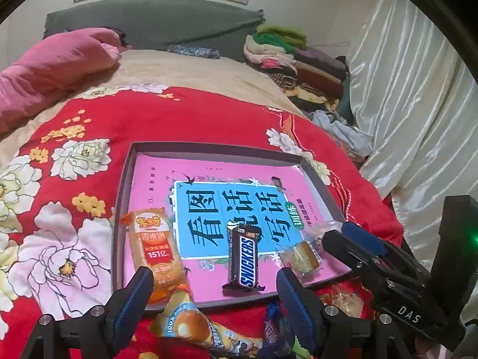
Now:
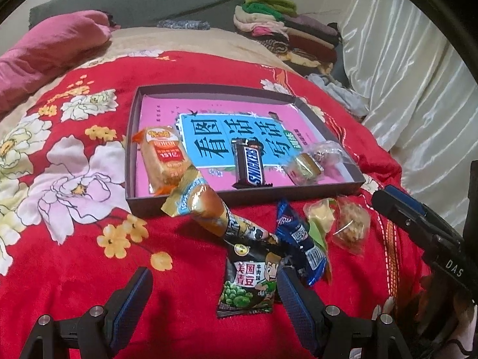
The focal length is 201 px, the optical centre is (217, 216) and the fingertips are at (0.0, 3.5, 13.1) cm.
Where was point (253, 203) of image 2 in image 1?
[242, 307]
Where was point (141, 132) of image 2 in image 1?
[129, 214]
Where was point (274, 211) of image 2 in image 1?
[263, 312]
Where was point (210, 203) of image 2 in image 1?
[196, 329]
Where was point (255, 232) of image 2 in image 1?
[239, 346]
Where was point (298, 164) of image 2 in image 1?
[296, 256]
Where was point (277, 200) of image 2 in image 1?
[268, 301]
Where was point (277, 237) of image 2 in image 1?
[261, 347]
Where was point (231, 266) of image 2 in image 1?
out of view
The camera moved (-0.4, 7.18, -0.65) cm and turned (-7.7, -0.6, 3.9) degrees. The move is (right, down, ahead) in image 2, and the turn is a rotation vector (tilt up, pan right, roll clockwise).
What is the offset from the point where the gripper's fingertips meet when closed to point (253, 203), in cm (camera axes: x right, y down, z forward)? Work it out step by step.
Same point in image 1: (242, 307)
Lens distortion: too large to triangulate
Depth ≈ 19.0 cm
Right of the camera = (x - centre x) * depth / focal length = (253 - 217) * 19.0 / 201 = 3.4 cm
Down from the camera = (y - centre y) * depth / focal length = (203 - 216) * 19.0 / 201 = -1.2 cm
Offset = (right, down, depth) - fingertips = (3.4, -1.2, 19.0) - (0.0, 3.5, 13.1) = (3.4, -4.7, 5.9) cm
Would closing now pinch that exact spot? no
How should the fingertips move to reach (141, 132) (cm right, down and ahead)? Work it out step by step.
Same point in image 1: (129, 214)
Lens distortion: too large to triangulate
Depth ≈ 19.7 cm
Right of the camera ≈ -8.4 cm
Down from the camera ≈ -9.3 cm
Offset = (right, down, depth) - fingertips = (-8.4, -9.3, 19.7) - (0.0, 3.5, 13.1) = (-8.4, -12.8, 6.6) cm
Would closing now pinch that exact spot? no
